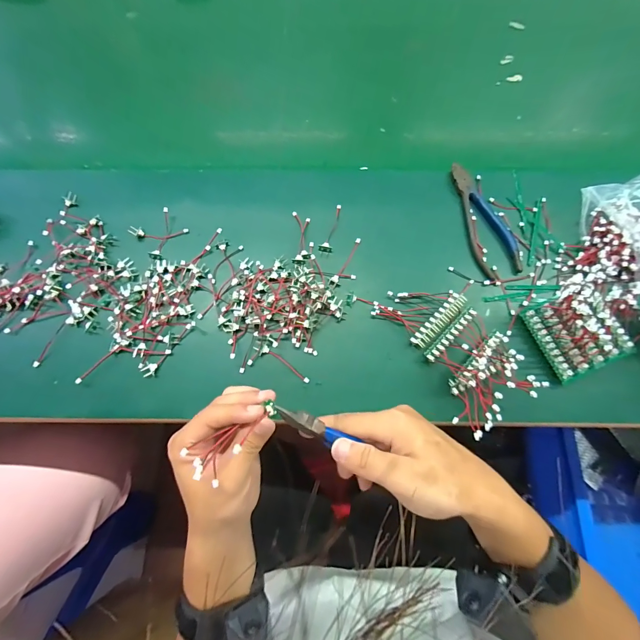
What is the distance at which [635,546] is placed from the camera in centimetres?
62.7

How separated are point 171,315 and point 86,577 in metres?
0.837

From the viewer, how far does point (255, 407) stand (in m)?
0.255

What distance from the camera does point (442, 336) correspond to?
347mm

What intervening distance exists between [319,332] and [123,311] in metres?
0.210

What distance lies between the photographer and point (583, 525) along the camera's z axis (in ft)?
1.714

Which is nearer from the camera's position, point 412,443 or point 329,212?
point 412,443

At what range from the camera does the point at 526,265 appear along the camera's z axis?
380mm

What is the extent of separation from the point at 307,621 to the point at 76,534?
341mm

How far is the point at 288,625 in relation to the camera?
362 millimetres

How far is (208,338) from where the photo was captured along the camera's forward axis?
36.4cm

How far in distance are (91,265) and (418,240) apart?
1.210 ft

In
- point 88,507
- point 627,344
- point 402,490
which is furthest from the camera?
point 88,507

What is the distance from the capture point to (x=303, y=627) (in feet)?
1.188

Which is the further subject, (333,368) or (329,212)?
(329,212)

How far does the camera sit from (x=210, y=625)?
10.76 inches

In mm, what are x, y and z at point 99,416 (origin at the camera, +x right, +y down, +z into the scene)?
(-218, 95, 335)

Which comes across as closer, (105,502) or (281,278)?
(281,278)

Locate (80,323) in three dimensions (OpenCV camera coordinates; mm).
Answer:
(-256, 4, 363)

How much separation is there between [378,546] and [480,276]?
0.413 metres

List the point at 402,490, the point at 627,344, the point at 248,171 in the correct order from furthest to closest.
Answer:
1. the point at 248,171
2. the point at 627,344
3. the point at 402,490

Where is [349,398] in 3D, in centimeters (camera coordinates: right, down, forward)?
(3.0, 8.0, 34.6)

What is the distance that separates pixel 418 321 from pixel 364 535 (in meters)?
0.361
